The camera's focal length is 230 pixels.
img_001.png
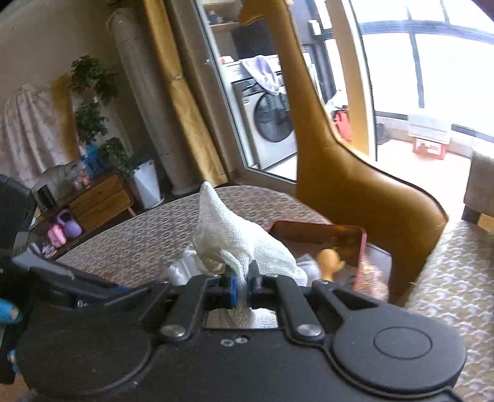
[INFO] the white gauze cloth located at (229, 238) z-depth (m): 0.13
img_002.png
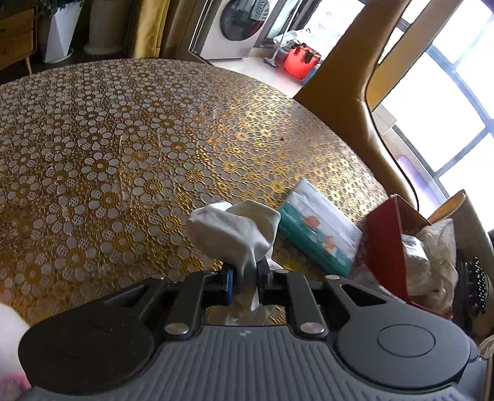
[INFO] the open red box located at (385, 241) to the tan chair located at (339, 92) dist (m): 0.55
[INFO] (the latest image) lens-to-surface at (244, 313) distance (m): 0.14
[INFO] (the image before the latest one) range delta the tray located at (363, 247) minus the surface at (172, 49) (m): -1.02
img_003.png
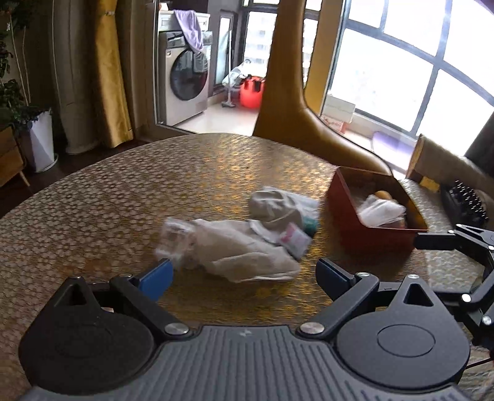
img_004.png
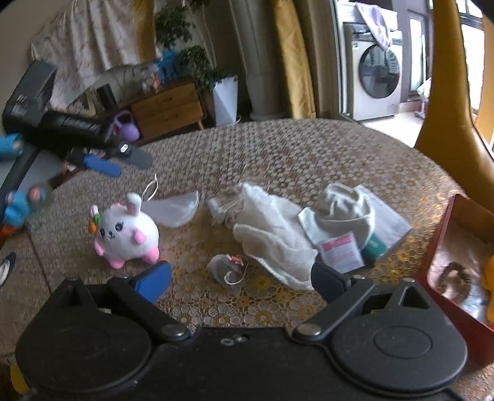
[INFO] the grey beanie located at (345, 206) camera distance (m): 0.29
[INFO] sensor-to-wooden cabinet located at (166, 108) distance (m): 1.54
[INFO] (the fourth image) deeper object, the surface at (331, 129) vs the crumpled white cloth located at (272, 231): surface at (331, 129)
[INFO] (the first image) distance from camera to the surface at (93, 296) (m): 0.12
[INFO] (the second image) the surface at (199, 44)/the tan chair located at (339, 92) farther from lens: surface at (199, 44)
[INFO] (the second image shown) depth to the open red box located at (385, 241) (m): 0.29
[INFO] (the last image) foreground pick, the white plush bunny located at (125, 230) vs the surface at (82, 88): white plush bunny located at (125, 230)
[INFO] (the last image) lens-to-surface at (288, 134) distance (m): 0.55
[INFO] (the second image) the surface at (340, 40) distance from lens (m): 0.55
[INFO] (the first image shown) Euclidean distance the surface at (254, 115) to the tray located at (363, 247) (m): 1.74
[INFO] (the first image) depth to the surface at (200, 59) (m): 1.40
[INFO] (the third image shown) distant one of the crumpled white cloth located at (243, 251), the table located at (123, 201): table
